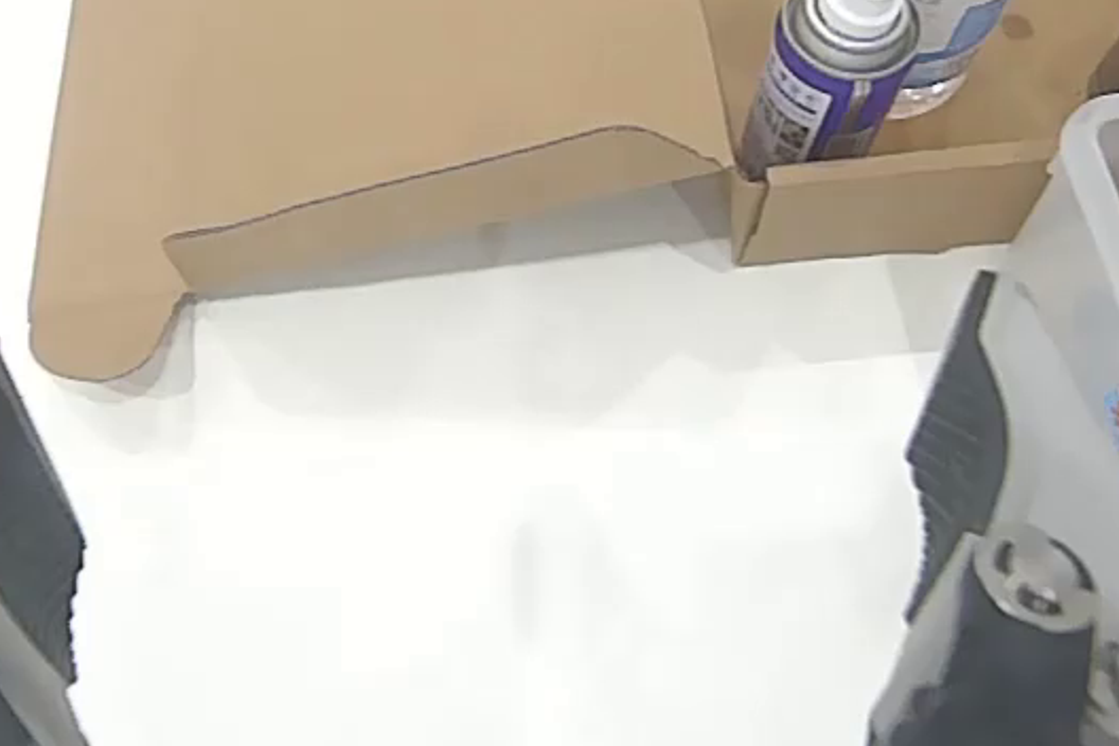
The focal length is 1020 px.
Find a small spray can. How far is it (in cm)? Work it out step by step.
Location: (848, 28)
Edges: (772, 52), (897, 90)
Apparent span = √((897 - 772)² + (90 - 52)²) = 131 px
Physical span ≈ 4.1 cm
Distance from the camera = focal length · physical span / apparent span = 1020 · 4.1 / 131 = 31.9 cm
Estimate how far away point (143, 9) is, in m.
0.454
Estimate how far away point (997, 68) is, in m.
0.410
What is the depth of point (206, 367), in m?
0.384
